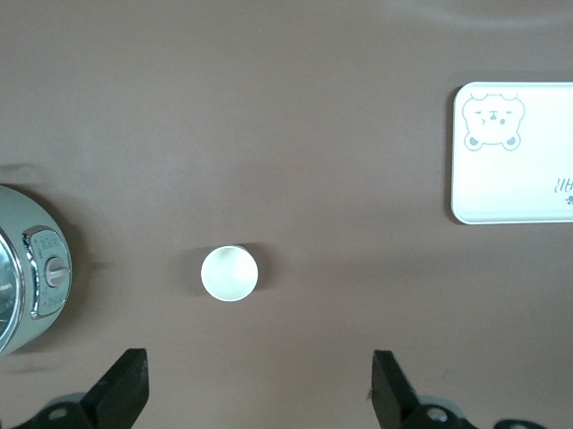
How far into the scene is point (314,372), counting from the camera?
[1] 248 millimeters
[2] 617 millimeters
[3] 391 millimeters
[2] 617 millimeters
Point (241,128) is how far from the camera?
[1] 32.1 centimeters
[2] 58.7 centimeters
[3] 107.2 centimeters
[2] 58.7 centimeters
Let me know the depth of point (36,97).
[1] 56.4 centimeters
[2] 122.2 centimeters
[1] 56.4 centimeters
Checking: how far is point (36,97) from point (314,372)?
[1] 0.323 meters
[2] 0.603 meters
[2] 0.603 meters
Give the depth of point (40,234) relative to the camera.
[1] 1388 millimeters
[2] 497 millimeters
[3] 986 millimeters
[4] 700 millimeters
[2] 497 millimeters
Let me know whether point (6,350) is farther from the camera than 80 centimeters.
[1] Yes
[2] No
[2] No
